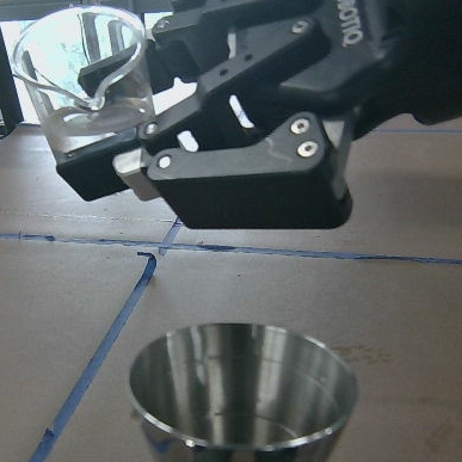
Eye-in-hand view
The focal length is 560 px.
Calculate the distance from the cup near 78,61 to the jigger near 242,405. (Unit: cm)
13.7 cm

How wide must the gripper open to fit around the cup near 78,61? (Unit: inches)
1.8 in

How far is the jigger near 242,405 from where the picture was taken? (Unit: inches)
7.7 in

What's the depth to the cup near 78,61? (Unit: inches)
8.0 in

